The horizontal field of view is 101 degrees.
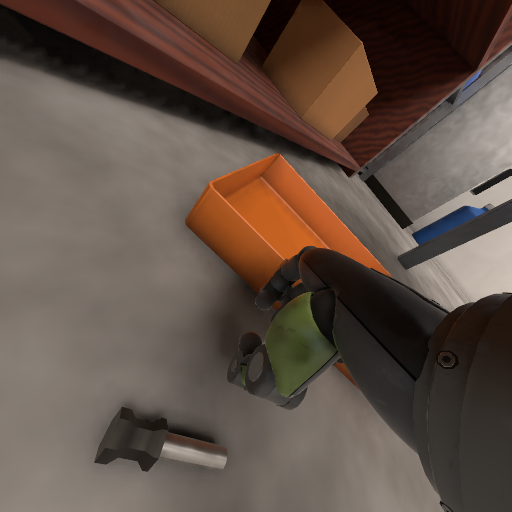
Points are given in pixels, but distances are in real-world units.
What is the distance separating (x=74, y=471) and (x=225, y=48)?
0.631 metres

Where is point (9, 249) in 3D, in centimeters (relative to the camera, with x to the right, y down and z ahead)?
(-15.1, -0.4, 12.8)

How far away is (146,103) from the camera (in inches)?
12.09

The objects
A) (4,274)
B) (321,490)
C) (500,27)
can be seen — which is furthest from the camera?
(500,27)

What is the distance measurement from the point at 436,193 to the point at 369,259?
1.570m

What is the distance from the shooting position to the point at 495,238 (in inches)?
74.37

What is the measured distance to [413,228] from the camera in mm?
2215

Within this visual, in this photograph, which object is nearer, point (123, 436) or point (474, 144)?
point (123, 436)

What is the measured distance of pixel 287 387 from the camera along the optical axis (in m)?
0.089

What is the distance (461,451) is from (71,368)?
0.165 m

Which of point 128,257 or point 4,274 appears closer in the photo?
point 4,274

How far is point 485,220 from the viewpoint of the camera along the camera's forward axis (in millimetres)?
707

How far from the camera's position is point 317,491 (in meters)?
0.168

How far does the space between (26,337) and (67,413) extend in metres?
0.046

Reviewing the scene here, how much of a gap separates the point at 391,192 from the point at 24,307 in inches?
79.17

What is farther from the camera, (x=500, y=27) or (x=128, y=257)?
(x=500, y=27)

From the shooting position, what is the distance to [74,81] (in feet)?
0.781

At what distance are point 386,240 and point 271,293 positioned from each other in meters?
0.981

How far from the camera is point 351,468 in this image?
7.84 inches

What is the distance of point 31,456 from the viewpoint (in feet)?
0.313

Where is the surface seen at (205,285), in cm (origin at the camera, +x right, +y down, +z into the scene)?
(-4.9, 2.9, 20.4)

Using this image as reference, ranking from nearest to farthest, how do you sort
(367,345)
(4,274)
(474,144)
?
(367,345)
(4,274)
(474,144)

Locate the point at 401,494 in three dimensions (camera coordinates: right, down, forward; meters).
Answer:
(0.154, 0.252, 0.221)
